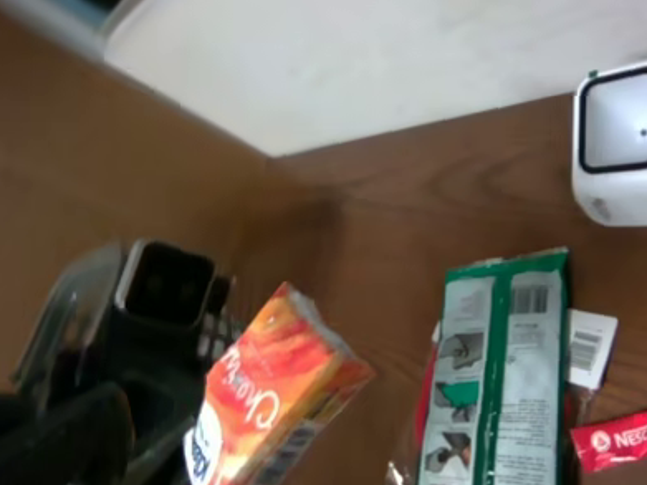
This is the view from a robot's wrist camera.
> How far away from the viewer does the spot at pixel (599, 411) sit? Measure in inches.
That's 16.4 inches.
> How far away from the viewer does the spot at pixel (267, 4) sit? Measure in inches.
That's 24.8 inches.
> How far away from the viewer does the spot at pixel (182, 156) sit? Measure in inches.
That's 41.4 inches.
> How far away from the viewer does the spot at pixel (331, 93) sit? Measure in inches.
That's 30.6 inches.
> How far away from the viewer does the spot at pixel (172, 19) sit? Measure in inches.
That's 29.3 inches.
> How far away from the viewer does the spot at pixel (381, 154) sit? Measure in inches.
That's 32.3 inches.
